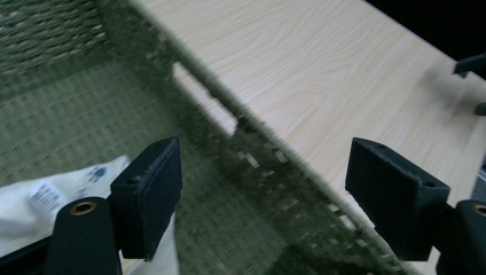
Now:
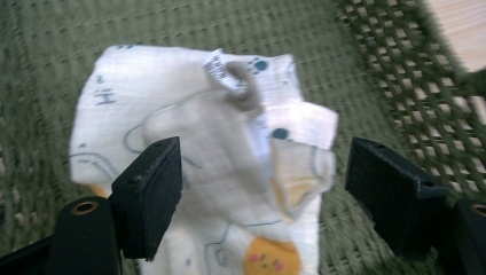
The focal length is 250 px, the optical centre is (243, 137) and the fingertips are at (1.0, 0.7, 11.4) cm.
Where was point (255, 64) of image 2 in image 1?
[94, 173]
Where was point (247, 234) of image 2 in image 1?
out of view
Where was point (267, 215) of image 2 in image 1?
out of view
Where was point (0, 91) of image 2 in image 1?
out of view
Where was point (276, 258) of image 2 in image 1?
out of view
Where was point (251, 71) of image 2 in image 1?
[91, 180]
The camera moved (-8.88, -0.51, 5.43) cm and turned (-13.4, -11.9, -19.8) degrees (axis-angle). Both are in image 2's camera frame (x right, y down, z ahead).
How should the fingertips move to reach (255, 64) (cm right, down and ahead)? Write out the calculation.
Match in image 1: (94, 173)
Lens distortion: small
Corrected for the turn = (94, 173) rotated by (13.4, 11.9, 19.8) degrees = (162, 74)
Parallax in x = 162 - 255 = -93 px
Pixels from centre = 162 - 243 = -81 px
Depth = (focal length * move right - pixels from centre * move ahead) / parallax = (250 * (-8.88) - (-81) * 5.43) / (-93) = (-2220 - (-439.83)) / (-93) = -1780.17 / (-93) = 19.1 cm
Right of the camera = (x - centre x) * depth / focal length = (255 - 243) * 19.1 / 250 = 0.9 cm
Down from the camera = (y - centre y) * depth / focal length = (64 - 137) * 19.1 / 250 = -5.6 cm
Offset = (right, down, depth) - fingertips = (0.9, -5.6, 19.1) - (1.0, 0.7, 11.4) = (-0.1, -6.3, 7.7) cm
Between the fingers? no
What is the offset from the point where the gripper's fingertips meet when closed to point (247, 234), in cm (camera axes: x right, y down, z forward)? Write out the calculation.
Match in image 1: out of view, so can't triangulate
Estimated depth: about 15.5 cm
Right of the camera = (x - centre x) * depth / focal length = (247 - 243) * 15.5 / 250 = 0.2 cm
Down from the camera = (y - centre y) * depth / focal length = (234 - 137) * 15.5 / 250 = 6.0 cm
Offset = (right, down, depth) - fingertips = (0.2, 6.0, 15.5) - (1.0, 0.7, 11.4) = (-0.8, 5.3, 4.1) cm
Between the fingers? no
